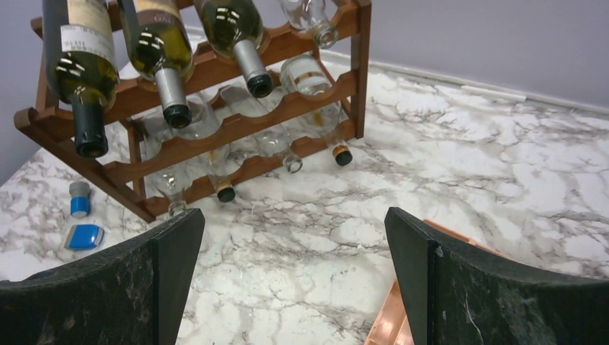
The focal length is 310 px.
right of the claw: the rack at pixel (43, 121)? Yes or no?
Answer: No.
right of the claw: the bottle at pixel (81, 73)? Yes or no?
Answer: No.
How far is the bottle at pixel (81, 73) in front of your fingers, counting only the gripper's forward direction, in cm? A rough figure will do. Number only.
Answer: 23
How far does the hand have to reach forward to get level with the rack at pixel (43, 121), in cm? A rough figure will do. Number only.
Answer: 19
